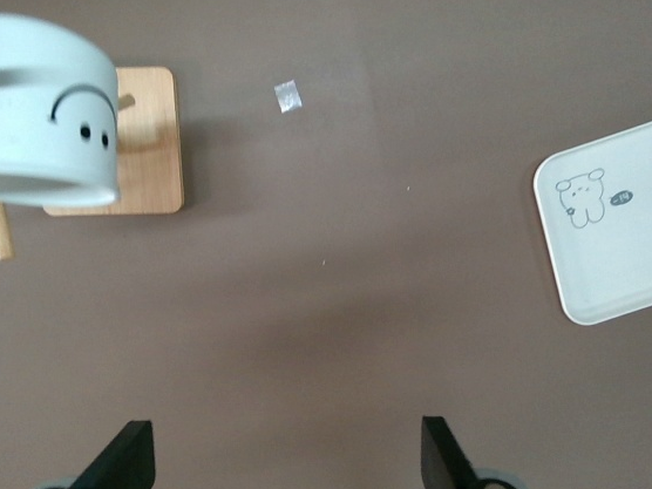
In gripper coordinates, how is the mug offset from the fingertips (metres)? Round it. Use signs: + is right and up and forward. -0.14, 0.14, 0.08
